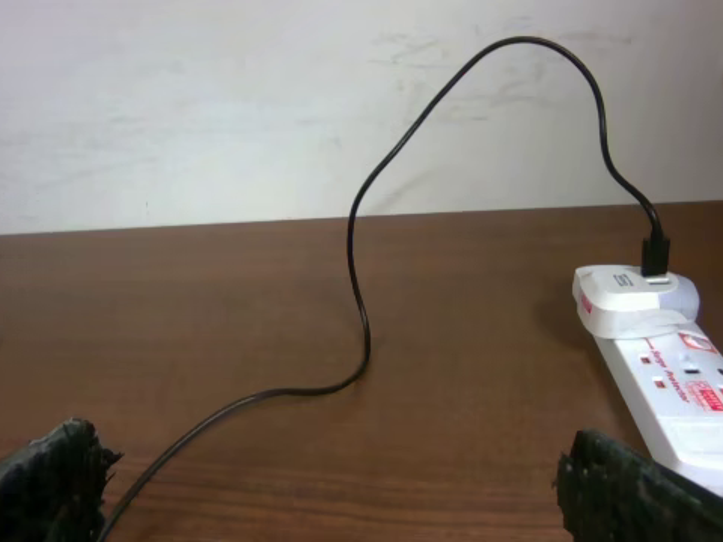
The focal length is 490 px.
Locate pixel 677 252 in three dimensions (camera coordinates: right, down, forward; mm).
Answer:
(306, -18, 487)

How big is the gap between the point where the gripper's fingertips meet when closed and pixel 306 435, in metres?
0.23

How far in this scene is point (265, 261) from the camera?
1.766 feet

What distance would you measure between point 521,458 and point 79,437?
0.867 feet

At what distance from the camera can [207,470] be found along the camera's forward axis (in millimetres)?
297

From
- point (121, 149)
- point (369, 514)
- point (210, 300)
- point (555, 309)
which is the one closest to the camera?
point (369, 514)

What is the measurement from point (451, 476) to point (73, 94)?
0.60 m

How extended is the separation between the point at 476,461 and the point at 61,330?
0.39 m

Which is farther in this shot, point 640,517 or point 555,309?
point 555,309

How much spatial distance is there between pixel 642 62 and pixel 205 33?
1.539 feet

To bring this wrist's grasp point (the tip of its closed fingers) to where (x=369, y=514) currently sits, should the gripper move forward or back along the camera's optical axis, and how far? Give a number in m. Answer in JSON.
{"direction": "forward", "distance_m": 0.171}

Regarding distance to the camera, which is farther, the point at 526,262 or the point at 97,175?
the point at 97,175

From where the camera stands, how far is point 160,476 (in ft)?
0.97

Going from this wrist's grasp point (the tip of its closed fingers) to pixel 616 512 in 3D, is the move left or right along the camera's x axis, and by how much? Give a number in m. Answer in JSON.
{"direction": "right", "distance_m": 0.046}

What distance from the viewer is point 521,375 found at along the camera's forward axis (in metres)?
0.35

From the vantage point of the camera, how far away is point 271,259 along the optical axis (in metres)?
0.54

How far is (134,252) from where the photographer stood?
0.59m

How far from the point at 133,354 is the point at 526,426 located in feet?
1.03

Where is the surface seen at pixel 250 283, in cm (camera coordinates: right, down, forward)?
(-11.4, 1.3, 49.6)

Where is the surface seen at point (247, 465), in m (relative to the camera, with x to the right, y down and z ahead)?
(-0.071, 0.121, 0.299)

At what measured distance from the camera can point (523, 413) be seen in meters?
0.32

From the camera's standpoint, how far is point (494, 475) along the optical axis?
0.925 ft

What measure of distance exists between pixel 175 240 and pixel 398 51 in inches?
13.75

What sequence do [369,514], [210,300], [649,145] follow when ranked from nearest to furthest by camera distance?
1. [369,514]
2. [210,300]
3. [649,145]

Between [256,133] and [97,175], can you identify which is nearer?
[256,133]

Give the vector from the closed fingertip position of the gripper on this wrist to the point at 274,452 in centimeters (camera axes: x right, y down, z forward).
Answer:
(-5.0, 8.0, 21.2)

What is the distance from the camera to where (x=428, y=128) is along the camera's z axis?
1.865 ft
